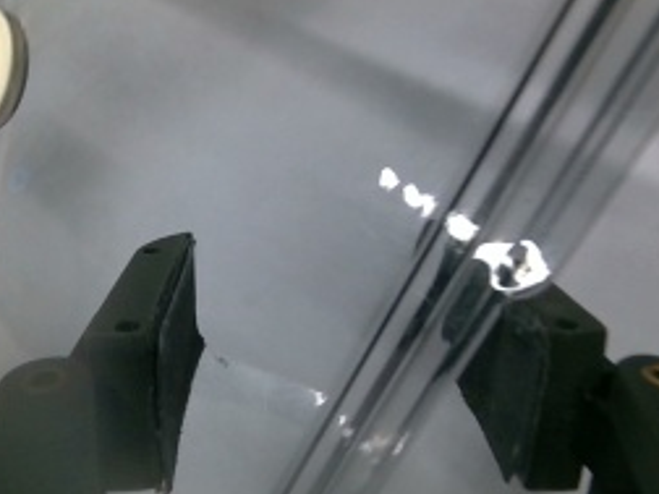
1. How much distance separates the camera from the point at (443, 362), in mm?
99 mm.
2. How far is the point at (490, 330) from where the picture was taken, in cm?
8.6 cm.
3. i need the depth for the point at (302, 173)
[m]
0.157 m.
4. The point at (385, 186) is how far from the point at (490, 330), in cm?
6.9 cm.
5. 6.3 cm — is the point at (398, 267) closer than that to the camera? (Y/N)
N.
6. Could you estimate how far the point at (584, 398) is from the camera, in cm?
7.5 cm.
